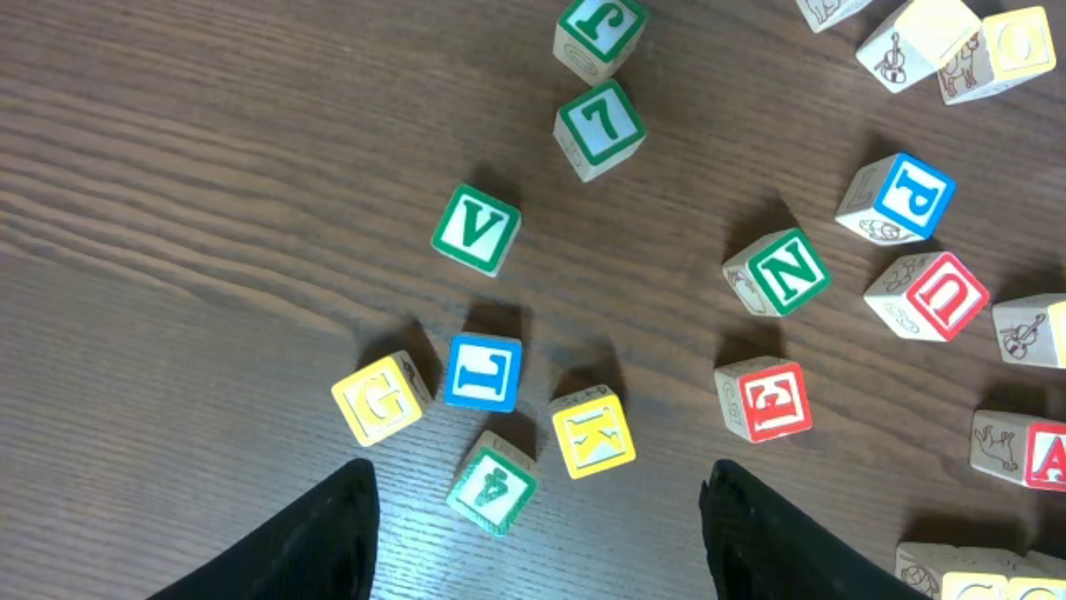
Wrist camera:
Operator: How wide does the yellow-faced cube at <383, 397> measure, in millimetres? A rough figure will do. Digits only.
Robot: 36
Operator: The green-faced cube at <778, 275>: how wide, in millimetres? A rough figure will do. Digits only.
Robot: 38
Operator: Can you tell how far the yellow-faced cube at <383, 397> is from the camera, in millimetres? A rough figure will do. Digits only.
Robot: 231
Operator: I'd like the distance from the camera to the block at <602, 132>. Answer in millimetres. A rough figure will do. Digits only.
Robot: 236
